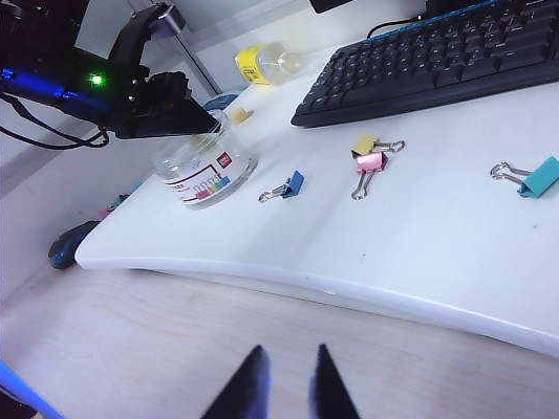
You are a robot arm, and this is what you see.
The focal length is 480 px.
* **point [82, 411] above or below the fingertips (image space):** Below.
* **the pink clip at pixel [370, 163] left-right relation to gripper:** Right.
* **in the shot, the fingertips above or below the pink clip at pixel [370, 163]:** Below.
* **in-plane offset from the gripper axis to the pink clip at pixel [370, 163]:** 30 mm right / 126 mm down.
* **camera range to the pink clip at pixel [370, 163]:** 401 mm.
